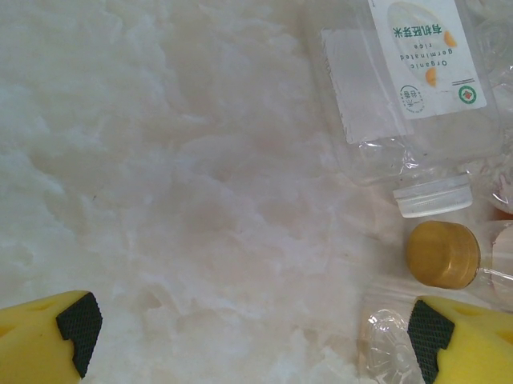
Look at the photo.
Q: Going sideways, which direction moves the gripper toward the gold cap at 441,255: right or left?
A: right
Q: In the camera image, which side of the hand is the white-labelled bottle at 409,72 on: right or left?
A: right
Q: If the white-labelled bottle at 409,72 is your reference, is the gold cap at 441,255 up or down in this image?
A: down
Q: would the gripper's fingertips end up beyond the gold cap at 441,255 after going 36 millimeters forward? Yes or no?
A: no
